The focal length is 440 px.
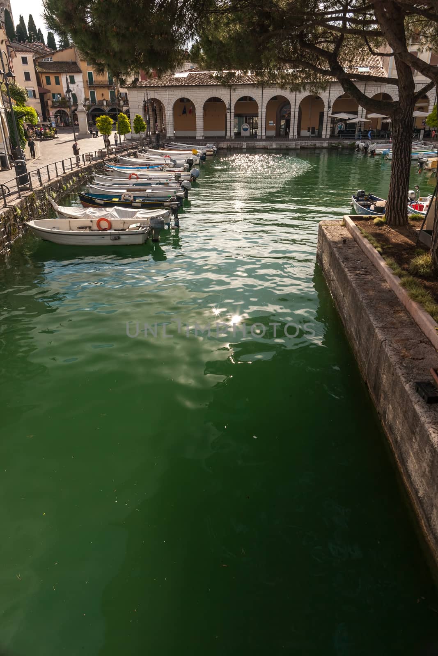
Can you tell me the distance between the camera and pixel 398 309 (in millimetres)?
7113

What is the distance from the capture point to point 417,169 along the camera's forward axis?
112 ft

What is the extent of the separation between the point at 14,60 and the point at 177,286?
72198 millimetres

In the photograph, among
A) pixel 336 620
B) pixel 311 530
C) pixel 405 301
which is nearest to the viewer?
pixel 336 620

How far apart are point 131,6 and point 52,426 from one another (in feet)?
25.3

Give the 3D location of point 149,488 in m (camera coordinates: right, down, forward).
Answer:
(-0.85, 1.98, 5.41)

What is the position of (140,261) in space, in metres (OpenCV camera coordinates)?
(-2.51, -2.11, 13.98)

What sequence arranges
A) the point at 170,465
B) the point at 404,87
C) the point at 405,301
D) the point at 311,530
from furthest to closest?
1. the point at 404,87
2. the point at 405,301
3. the point at 170,465
4. the point at 311,530

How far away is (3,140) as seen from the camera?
28891 millimetres

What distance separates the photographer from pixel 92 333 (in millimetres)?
9219

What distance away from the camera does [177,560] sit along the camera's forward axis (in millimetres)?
4539

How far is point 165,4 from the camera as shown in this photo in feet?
30.1

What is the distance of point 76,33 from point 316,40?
26.7 ft

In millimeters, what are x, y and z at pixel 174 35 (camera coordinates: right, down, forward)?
(-991, -6557, 9828)

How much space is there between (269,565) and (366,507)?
140cm

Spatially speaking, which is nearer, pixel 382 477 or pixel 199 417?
pixel 382 477

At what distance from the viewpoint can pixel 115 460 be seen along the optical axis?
19.3 ft

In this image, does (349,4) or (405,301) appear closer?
(405,301)

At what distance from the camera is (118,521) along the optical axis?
4.99 metres

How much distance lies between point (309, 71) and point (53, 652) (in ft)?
56.3

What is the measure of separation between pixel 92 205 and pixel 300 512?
17.7 meters

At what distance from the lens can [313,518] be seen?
5004mm

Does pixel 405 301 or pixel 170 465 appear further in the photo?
pixel 405 301
